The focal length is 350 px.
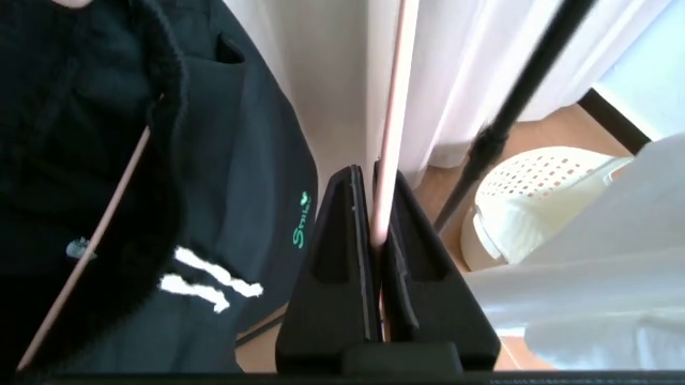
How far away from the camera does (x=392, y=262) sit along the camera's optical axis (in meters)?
0.091

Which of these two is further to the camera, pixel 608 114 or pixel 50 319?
pixel 608 114

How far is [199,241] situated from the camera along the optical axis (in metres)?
0.250

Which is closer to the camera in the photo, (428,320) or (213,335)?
(428,320)

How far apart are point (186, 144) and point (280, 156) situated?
17.9cm

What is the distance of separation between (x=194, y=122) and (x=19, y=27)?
88 millimetres

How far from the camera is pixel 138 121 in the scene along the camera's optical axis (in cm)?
22.2

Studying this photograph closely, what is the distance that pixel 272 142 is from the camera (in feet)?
1.176

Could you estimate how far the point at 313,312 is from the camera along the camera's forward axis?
0.077 metres

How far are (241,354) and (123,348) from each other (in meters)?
0.964

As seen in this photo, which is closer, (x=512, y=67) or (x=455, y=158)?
(x=512, y=67)

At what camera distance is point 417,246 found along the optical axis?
0.096 meters

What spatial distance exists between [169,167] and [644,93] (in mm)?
1449

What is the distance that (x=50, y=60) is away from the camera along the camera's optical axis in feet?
0.589

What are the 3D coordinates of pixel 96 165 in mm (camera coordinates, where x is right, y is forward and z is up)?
(-144, 208, 16)

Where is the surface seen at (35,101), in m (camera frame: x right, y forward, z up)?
(-0.153, 0.177, 0.046)

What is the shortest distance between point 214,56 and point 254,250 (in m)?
0.190

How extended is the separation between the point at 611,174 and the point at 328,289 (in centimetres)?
109.7

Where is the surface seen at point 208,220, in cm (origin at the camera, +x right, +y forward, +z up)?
(-9.6, 25.9, -2.1)

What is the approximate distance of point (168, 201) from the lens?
0.654ft

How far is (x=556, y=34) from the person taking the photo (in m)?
0.250

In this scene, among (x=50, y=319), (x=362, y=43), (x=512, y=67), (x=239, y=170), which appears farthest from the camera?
(x=512, y=67)

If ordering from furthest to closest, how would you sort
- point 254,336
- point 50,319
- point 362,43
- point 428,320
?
point 254,336 > point 362,43 > point 50,319 > point 428,320
